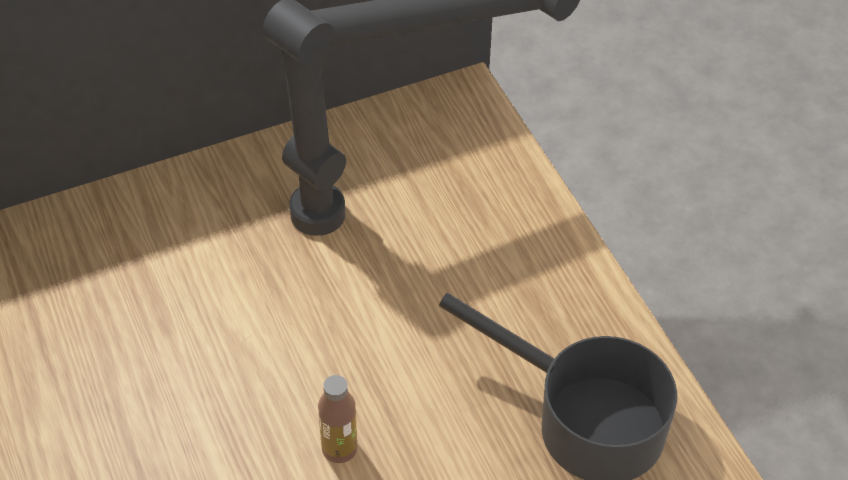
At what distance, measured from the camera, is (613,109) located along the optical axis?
132.23 inches

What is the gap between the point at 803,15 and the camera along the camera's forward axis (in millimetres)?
3563

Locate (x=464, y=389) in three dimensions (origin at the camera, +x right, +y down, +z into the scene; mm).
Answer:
(55, 203, 2022)

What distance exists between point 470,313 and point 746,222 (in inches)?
53.26

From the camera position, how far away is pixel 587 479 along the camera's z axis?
1931 millimetres

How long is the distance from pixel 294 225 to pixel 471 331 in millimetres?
317

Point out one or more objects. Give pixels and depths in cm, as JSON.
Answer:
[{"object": "pot", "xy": [594, 399], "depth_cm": 200.9}]

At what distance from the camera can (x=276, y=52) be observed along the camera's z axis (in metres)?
2.216

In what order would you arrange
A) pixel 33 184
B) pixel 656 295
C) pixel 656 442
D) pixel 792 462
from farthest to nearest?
pixel 656 295 → pixel 792 462 → pixel 33 184 → pixel 656 442

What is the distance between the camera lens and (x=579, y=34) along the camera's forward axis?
11.528 feet

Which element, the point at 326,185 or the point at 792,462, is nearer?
the point at 326,185

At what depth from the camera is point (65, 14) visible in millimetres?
2002

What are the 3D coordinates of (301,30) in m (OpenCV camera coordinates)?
(-0.154, -0.264, 1.880)

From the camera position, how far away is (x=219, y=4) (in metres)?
2.102

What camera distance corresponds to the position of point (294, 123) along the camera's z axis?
2.034m

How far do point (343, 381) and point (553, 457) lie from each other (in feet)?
1.010

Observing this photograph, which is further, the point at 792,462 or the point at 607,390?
the point at 792,462

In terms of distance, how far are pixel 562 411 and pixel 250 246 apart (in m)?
0.523
